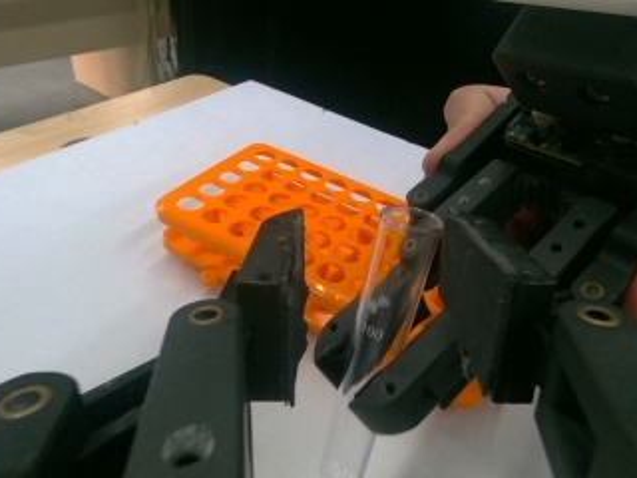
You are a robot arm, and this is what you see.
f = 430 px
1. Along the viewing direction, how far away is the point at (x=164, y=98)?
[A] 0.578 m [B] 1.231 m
A
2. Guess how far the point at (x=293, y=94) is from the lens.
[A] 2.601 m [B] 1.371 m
B
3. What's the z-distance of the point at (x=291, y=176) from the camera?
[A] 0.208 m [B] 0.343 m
B
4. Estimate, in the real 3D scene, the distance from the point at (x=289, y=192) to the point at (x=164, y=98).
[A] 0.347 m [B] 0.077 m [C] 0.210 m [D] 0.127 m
A
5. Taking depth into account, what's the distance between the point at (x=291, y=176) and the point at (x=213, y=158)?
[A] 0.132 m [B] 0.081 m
A
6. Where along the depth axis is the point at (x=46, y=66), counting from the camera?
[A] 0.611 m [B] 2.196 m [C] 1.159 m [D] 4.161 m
B
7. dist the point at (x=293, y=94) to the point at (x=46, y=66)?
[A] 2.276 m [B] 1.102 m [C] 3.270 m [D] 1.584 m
D
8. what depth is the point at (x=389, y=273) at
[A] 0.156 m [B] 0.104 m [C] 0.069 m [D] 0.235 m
B
